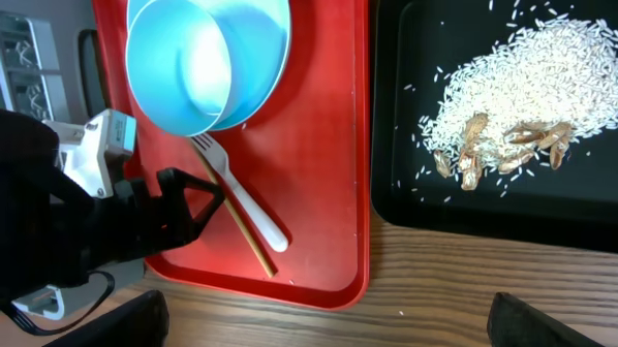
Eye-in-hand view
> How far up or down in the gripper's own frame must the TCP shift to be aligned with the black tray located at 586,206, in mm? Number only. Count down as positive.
49
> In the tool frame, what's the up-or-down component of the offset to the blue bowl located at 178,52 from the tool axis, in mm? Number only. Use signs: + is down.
-54
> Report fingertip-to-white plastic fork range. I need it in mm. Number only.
300
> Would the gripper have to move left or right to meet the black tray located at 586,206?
right
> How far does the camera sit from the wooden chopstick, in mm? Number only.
371
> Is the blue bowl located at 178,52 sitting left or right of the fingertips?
left
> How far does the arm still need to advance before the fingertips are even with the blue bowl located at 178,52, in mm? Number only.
296
